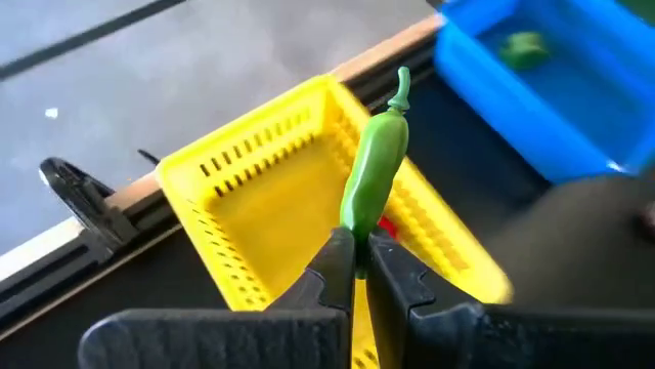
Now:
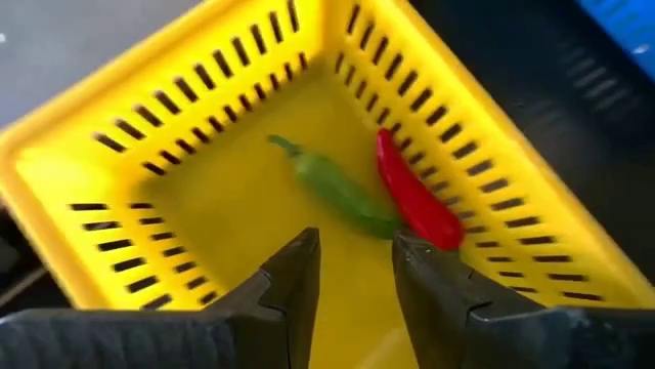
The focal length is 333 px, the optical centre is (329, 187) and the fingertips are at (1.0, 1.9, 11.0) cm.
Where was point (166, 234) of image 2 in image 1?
[221, 229]
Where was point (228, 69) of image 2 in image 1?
[271, 137]
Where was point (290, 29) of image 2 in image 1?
[305, 118]
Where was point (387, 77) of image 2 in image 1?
[357, 146]
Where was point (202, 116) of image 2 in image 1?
[252, 162]
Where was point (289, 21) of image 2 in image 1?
[306, 114]
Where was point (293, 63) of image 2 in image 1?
[305, 137]
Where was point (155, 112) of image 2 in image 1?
[230, 156]
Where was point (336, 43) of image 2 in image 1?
[331, 127]
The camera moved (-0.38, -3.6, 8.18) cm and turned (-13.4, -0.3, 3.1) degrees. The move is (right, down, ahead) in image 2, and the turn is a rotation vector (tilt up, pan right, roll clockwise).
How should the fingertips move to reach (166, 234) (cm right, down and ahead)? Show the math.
Match in image 1: (221, 229)
Lens distortion: small
With the camera's turn undone = (221, 229) rotated by (13.4, 0.3, -3.1) degrees = (224, 157)
Shift in y = 157 - 234 = -77 px
Pixels from centre = 157 - 187 = -30 px
Depth = (focal length * move down - pixels from centre * move ahead) / shift = (333 * (-3.6) - (-30) * 8.18) / (-77) = (-1198.8 - (-245.4)) / (-77) = -953.4 / (-77) = 12.4 cm
Right of the camera = (x - centre x) * depth / focal length = (166 - 329) * 12.4 / 333 = -6.1 cm
Down from the camera = (y - centre y) * depth / focal length = (234 - 187) * 12.4 / 333 = 1.8 cm
From the fingertips = (right, down, depth) - fingertips = (-6.1, 1.8, 12.4) - (1.0, 1.9, 11.0) = (-7.1, -0.1, 1.4) cm
Between the fingers? no
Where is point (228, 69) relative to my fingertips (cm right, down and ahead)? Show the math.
Match in image 1: (271, 137)
Lens distortion: small
With the camera's turn undone = (271, 137) rotated by (13.4, 0.3, -3.1) degrees = (264, 56)
Shift in x = 264 - 228 = 36 px
Pixels from centre = 264 - 329 = -65 px
Depth = (focal length * move right - pixels from centre * move ahead) / shift = (333 * (-0.38) - (-65) * 8.18) / 36 = (-126.54 - (-531.7)) / 36 = 405.16 / 36 = 11.3 cm
Right of the camera = (x - centre x) * depth / focal length = (228 - 329) * 11.3 / 333 = -3.4 cm
Down from the camera = (y - centre y) * depth / focal length = (69 - 187) * 11.3 / 333 = -4.0 cm
From the fingertips = (right, down, depth) - fingertips = (-3.4, -4.0, 11.3) - (1.0, 1.9, 11.0) = (-4.4, -5.9, 0.3) cm
Between the fingers? no
